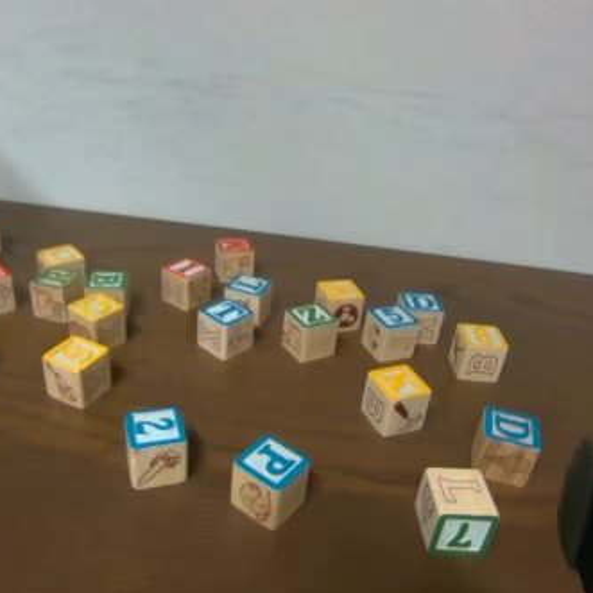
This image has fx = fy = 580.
If the gripper swept sideways toward the blue-faced cube at (x=507, y=438), which of its sides, left or right, would the gripper reach first, as seen from the camera?
A. left
B. right
A. left
If you cropped inward from the left edge of this photo, which would be cut off first, the blue-faced cube at (x=507, y=438) or the block at (x=273, y=466)?
A. the block
B. the blue-faced cube
A. the block
